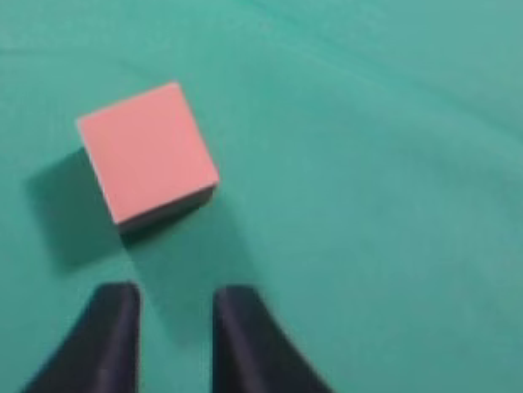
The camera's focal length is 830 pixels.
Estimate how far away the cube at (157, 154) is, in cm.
22.2
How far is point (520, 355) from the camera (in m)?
0.240
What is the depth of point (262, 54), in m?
0.268
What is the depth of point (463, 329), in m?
0.242
